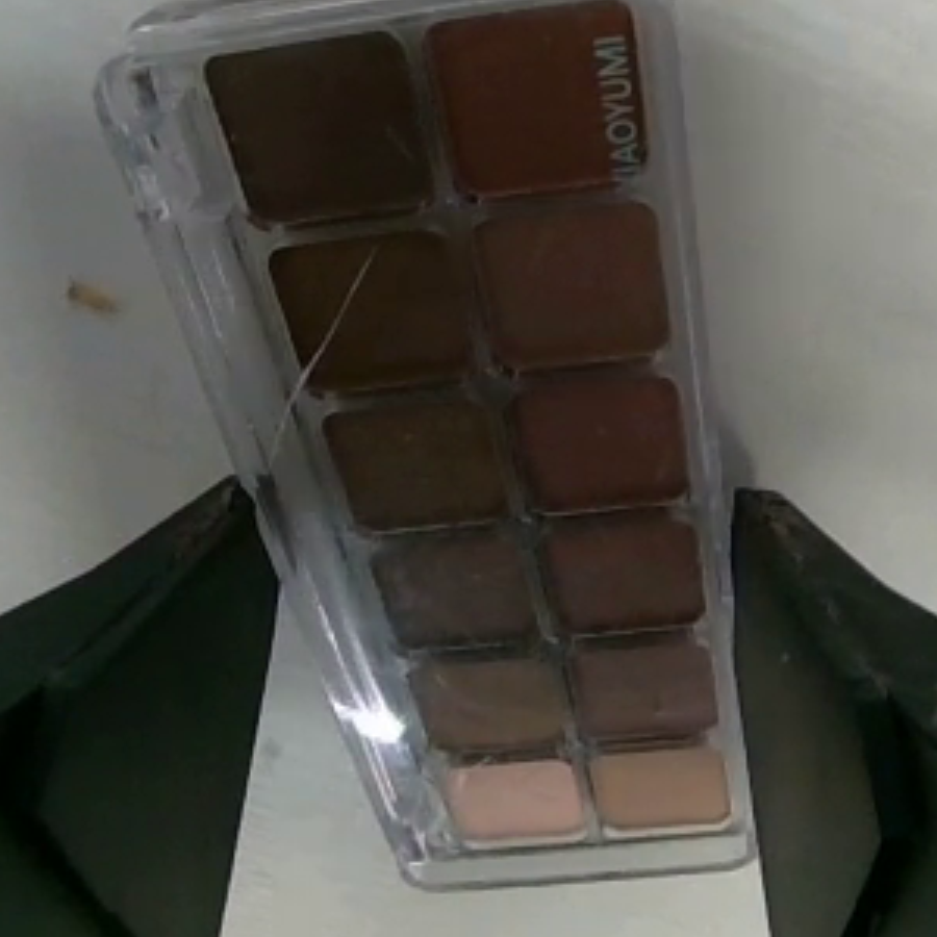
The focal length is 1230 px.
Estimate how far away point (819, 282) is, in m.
0.133
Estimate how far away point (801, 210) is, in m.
0.127
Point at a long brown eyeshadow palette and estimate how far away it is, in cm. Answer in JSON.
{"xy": [407, 182], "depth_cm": 11.9}
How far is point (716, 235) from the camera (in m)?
0.129
